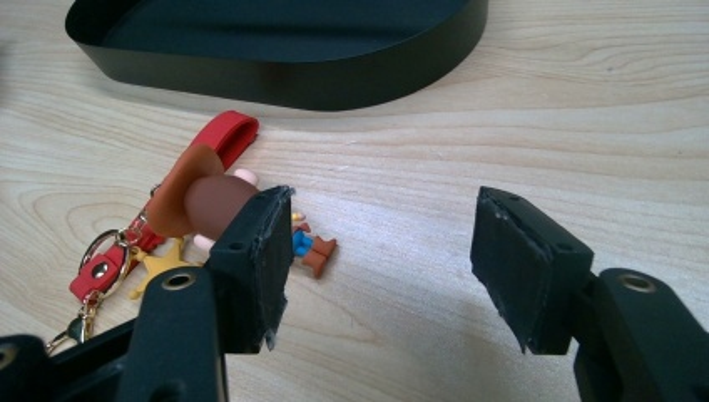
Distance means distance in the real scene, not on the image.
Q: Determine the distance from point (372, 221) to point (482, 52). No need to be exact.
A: Around 111mm.
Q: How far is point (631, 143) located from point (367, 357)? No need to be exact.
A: Around 128mm.
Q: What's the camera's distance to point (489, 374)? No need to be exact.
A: Around 107mm.
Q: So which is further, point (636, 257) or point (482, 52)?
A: Point (482, 52).
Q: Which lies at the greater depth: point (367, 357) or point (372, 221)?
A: Point (372, 221).
